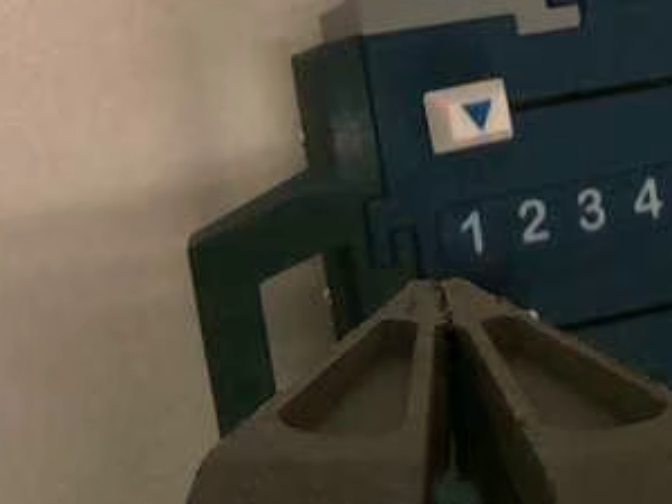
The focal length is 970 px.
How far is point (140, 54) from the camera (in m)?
0.301
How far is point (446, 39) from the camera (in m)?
0.229
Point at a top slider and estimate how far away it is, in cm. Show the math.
Position in the image: (469, 117)
Edges: (426, 124), (510, 108)
Apparent span = √((510 - 426)² + (124 - 108)²) = 86 px
Real span ≈ 2.0 cm
Distance from the camera = focal length · real span / apparent span = 970 · 2.0 / 86 = 22.6 cm
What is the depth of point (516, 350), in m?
0.109
